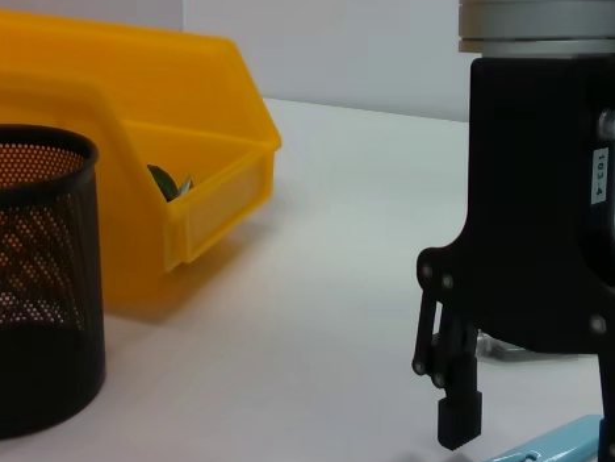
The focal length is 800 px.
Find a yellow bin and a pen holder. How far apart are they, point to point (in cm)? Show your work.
Yellow bin: pixel (171, 100), depth: about 50.0 cm
Pen holder: pixel (24, 298), depth: about 30.0 cm
Gap across the image: about 9.5 cm
Depth gap = 50.0 - 30.0 = 20.0 cm
Straight-line distance = sqrt(gap across the image^2 + depth gap^2) = sqrt(9.5^2 + 20.0^2) = 22.1 cm
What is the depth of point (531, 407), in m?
0.354
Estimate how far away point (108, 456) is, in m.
0.307
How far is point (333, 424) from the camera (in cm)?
33.3
